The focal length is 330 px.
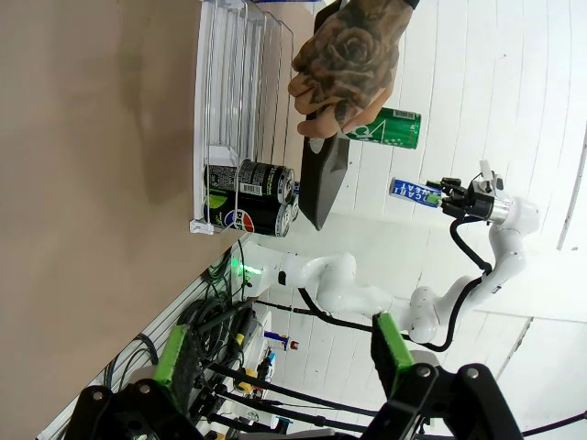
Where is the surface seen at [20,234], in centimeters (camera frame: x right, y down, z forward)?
(-23.7, 0.9, 22.1)

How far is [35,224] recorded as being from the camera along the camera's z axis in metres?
0.237

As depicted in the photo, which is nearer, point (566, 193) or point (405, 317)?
point (405, 317)

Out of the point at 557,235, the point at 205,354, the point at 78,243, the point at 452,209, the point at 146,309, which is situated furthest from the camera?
the point at 557,235

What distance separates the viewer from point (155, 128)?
0.386 meters

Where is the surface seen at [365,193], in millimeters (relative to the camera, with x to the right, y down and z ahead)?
(474, -189, 2080)

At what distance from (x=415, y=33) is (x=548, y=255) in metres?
1.772

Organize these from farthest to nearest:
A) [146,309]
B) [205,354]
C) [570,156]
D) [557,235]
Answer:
[557,235] > [570,156] > [205,354] > [146,309]

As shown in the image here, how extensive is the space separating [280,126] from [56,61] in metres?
0.662

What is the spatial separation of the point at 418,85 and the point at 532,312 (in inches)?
74.00

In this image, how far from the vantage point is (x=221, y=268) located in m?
0.983

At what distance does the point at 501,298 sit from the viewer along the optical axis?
6.711 feet

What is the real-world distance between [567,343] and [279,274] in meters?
2.783

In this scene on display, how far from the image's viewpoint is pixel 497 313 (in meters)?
2.110

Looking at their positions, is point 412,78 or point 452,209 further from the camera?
point 412,78

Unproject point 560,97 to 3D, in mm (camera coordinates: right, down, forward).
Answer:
(1780, -831, 1548)

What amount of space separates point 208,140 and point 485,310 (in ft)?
7.789

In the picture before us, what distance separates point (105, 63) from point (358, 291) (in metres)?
0.947

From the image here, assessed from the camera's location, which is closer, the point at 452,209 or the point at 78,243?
the point at 78,243

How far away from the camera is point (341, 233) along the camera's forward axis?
7.206ft

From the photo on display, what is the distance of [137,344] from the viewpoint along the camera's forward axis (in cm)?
62.5

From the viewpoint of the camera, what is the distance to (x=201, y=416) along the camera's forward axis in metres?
0.883

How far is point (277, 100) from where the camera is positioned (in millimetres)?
780
